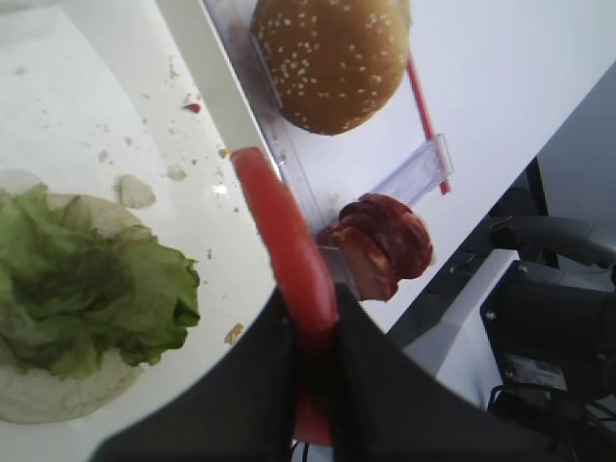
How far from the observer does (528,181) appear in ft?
6.62

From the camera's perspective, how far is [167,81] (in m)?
0.23

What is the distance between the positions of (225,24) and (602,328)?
1.133ft

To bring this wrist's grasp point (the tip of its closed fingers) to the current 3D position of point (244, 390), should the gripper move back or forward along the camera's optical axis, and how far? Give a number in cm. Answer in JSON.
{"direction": "back", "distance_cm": 5.0}

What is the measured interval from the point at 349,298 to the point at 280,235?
2.2cm

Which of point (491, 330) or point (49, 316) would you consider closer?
point (49, 316)

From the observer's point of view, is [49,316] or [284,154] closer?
[49,316]

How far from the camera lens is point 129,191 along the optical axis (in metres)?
0.22

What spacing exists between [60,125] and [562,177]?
209.2 centimetres

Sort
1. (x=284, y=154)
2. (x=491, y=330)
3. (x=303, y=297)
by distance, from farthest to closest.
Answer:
1. (x=491, y=330)
2. (x=284, y=154)
3. (x=303, y=297)

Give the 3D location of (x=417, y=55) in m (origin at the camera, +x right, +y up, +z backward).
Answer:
(0.087, 0.124, -0.382)

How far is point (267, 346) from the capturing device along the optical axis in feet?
0.28

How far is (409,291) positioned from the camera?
1.262 ft

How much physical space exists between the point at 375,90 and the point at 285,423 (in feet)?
0.56

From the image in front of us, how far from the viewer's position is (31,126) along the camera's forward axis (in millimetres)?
195

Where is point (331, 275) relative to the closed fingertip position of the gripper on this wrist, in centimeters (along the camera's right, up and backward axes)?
(1.3, -1.4, -17.0)

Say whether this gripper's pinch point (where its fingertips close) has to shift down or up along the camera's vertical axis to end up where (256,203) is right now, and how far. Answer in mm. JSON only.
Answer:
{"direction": "up", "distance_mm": 29}

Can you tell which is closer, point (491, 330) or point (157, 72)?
point (157, 72)

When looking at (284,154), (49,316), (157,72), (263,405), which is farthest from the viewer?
(284,154)

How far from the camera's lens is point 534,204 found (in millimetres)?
2010

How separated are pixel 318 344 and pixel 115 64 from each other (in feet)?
0.58

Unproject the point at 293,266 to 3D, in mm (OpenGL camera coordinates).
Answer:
(-3, -12, -98)

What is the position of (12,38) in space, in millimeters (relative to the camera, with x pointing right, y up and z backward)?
(-119, 68, -190)

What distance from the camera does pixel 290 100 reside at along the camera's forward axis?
240 millimetres

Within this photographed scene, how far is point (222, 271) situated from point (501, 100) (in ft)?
1.19

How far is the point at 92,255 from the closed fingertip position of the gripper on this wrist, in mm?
81

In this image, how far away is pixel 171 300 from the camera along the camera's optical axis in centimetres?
18.5
